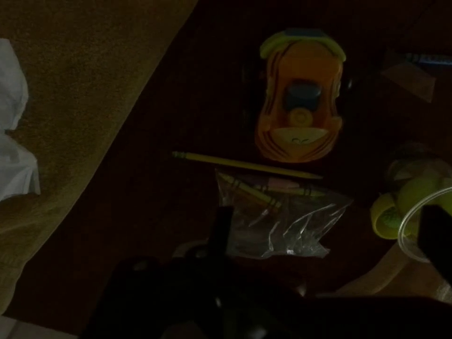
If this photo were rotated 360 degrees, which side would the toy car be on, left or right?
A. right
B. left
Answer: A
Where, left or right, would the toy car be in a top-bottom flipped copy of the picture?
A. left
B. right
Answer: B
